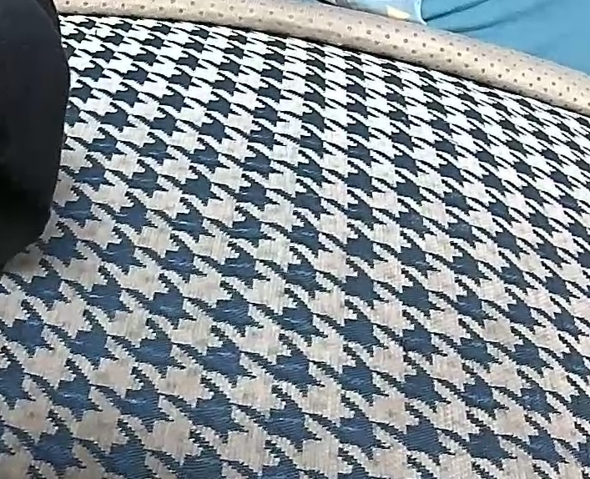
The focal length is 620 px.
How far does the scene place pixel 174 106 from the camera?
12.47 inches

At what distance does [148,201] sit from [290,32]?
0.194 m

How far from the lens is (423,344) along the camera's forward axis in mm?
237

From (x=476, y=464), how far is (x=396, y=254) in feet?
0.328

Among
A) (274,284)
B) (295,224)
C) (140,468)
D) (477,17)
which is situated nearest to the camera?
(140,468)

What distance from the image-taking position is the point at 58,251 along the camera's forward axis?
238 mm

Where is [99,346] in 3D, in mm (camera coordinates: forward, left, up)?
(210, 69, -37)

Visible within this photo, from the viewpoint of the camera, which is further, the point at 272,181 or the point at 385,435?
the point at 272,181

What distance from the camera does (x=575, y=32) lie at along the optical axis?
1.422 feet

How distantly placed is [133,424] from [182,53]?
24.0 centimetres

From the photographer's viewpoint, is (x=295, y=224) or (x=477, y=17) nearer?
(x=295, y=224)

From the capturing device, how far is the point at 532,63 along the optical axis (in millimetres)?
429

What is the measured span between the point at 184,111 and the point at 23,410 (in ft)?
0.590

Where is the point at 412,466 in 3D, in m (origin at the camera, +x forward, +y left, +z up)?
(0.196, -0.041, -0.074)

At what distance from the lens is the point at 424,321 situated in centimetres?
24.6

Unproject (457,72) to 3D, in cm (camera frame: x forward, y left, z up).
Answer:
(41.7, -11.5, 11.9)

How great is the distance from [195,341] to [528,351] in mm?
137

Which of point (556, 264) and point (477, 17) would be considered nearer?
point (556, 264)

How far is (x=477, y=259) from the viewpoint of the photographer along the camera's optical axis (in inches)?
10.90

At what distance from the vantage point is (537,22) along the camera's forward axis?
431mm

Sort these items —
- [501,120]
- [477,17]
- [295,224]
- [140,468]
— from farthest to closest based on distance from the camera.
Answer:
1. [477,17]
2. [501,120]
3. [295,224]
4. [140,468]

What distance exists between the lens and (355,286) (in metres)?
0.252

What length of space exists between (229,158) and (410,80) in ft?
0.511
